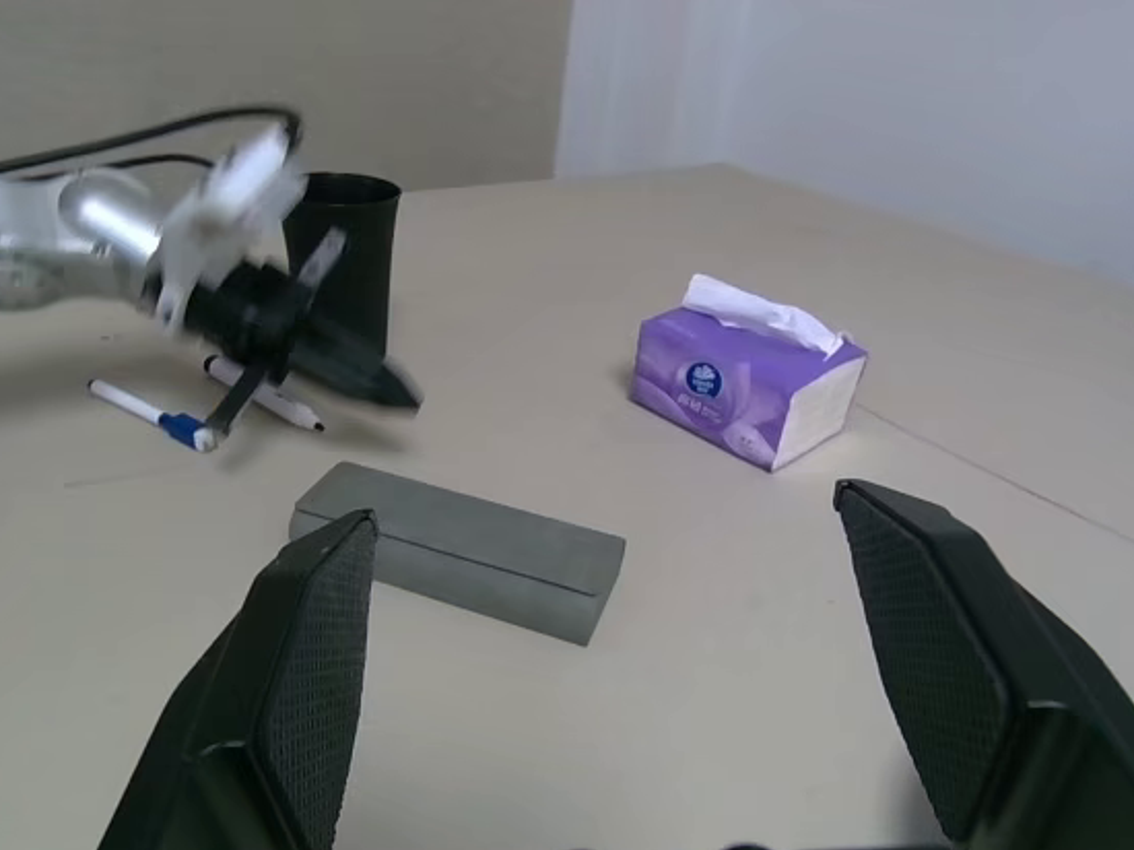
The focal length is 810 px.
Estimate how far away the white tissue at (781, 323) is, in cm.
52.2
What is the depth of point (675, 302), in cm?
74.5
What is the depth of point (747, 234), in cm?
96.2
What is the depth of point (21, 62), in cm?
101.5
